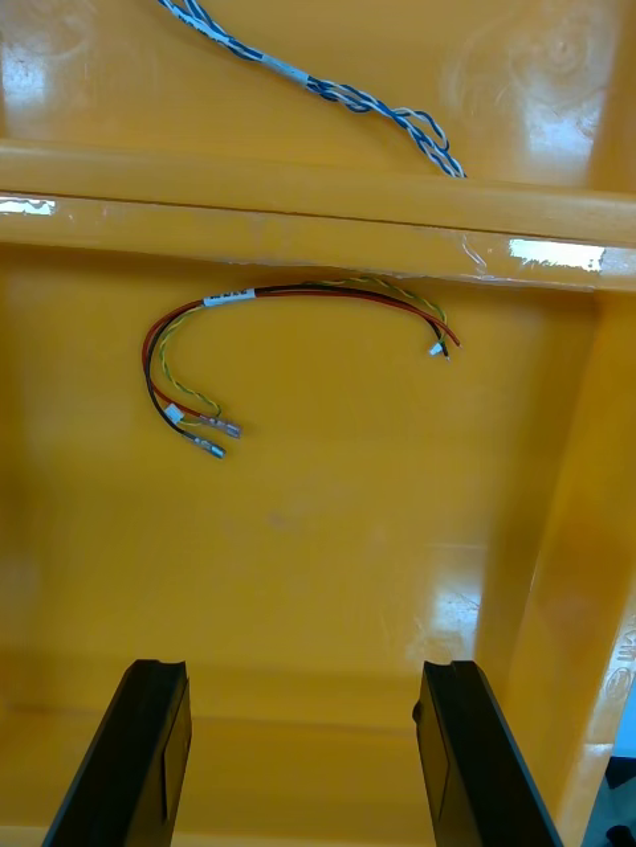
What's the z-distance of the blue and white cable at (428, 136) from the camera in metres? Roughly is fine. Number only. 0.22
